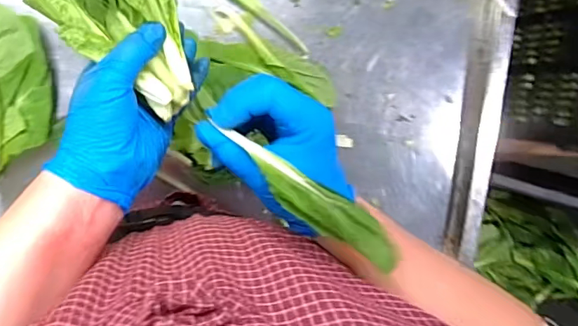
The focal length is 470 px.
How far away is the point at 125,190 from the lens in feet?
1.037

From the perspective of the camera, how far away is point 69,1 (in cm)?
30.8

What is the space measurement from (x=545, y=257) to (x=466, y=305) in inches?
29.23

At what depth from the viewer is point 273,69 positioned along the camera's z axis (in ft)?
1.578

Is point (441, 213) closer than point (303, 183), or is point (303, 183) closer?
point (303, 183)

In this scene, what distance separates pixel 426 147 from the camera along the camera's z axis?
57.3 centimetres

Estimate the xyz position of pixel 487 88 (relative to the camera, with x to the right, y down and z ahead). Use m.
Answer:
(0.210, -0.083, 0.567)

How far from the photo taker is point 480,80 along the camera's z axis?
0.568 metres

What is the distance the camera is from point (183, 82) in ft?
1.102

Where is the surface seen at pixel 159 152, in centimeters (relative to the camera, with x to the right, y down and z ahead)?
(-9.8, -0.8, 34.4)

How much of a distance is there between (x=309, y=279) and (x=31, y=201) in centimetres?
18.3

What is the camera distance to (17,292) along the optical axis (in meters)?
0.269

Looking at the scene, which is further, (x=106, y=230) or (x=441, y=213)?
(x=441, y=213)

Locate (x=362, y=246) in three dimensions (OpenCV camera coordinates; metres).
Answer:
(0.041, 0.049, 0.303)

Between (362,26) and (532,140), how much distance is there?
3.215ft

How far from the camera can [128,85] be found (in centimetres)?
30.8

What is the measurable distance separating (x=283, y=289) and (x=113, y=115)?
156 millimetres

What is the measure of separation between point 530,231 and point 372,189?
0.646m

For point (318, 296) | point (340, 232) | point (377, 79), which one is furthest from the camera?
point (377, 79)

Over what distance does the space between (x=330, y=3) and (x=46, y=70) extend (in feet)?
0.992

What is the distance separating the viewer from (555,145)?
129.5 cm

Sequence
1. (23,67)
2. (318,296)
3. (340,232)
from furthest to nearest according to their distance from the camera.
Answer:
(23,67) > (340,232) > (318,296)

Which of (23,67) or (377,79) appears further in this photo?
(377,79)
